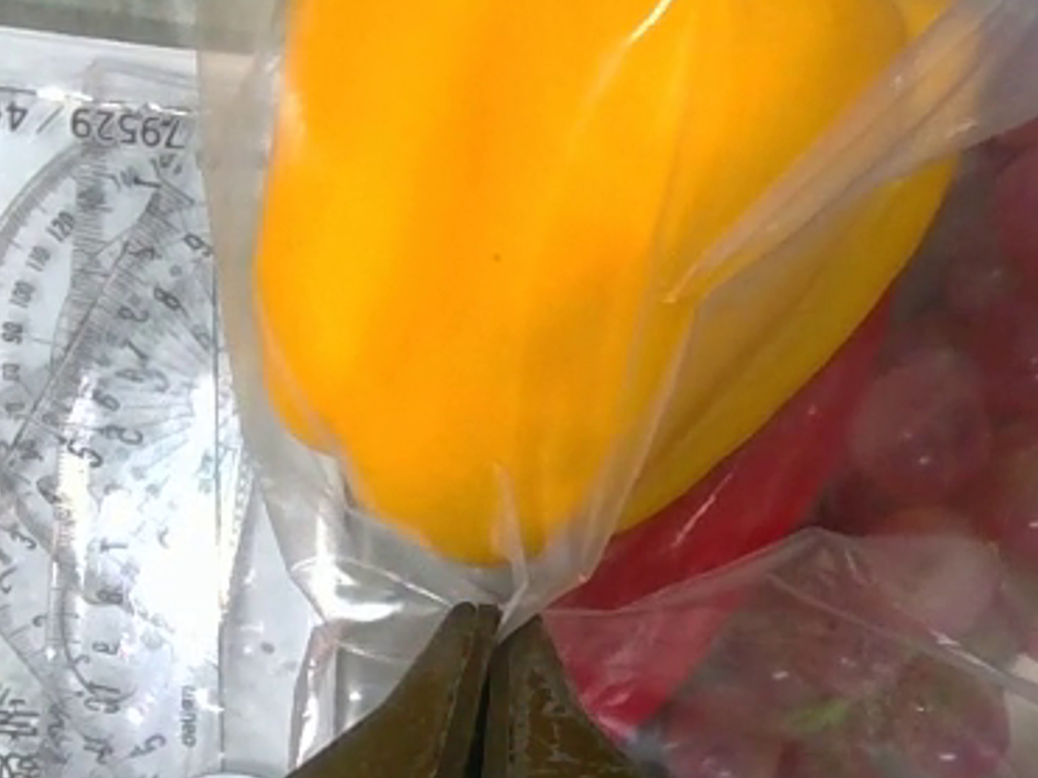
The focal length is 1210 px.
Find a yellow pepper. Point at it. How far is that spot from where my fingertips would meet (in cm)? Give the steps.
Where the fingertips would meet: at (501, 628), depth ≈ 14.9 cm
Yellow pepper: at (583, 43), depth ≈ 12.0 cm
Forward = object depth - fingertip depth = 12.0 - 14.9 = -2.9 cm
Right of the fingertips ≈ 0.9 cm
Down from the fingertips ≈ -6.1 cm
Total distance = √(forward² + right² + down²) = √((-2.9)² + 0.9² + (-6.1)²) = 6.8 cm
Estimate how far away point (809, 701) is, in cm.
17.4
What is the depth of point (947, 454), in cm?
17.0
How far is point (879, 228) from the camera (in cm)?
13.9
